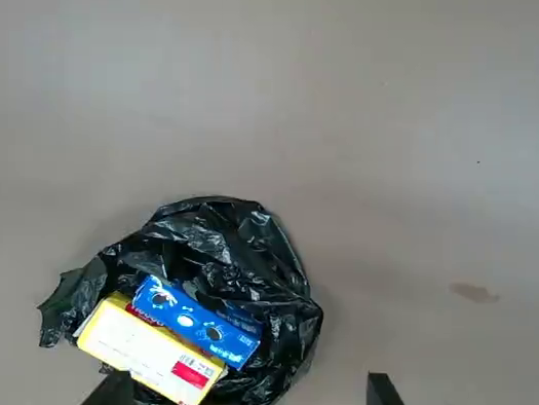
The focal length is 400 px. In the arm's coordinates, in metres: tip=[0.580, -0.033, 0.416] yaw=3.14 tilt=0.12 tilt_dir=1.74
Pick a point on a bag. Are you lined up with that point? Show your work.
Bag: pixel (235, 236)
Spot straight below the gripper: (265, 217)
Gap right in the image ≈ -0.036 m
Gap up in the image ≈ -0.015 m
Image right, in the arm's axes = (cos(yaw), sin(yaw)) = (cos(3.14), sin(3.14)) = (-1.000, 0.002)
Image up, in the arm's axes = (-sin(yaw), cos(yaw)) = (-0.002, -1.000)
Move = gap right × image right + gap up × image up = -0.036 × (-1.000, 0.002) + (-0.015) × (-0.002, -1.000) = (0.036, 0.015) m
Target = tip + move = (0.580, -0.033) + (0.036, 0.015) = (0.616, -0.018) m
Distance to move = √(0.036² + 0.015²) = 0.039 m
Lined up (within 0.02 m)? 0.039 ≥ 0.02, so no
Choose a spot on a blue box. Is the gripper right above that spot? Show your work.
Blue box: pixel (197, 321)
Spot straight below the gripper: (265, 217)
Gap right in the image ≈ -0.094 m
Gap up in the image ≈ -0.138 m
Image right, in the arm's axes = (cos(yaw), sin(yaw)) = (cos(3.14), sin(3.14)) = (-1.000, 0.002)
Image up, in the arm's axes = (-sin(yaw), cos(yaw)) = (-0.002, -1.000)
Move = gap right × image right + gap up × image up = -0.094 × (-1.000, 0.002) + (-0.138) × (-0.002, -1.000) = (0.094, 0.138) m
Target = tip + move = (0.580, -0.033) + (0.094, 0.138) = (0.674, 0.105) m
Distance to move = √(0.094² + 0.138²) = 0.167 m
Lined up (within 0.02 m)? 0.167 ≥ 0.02, so no
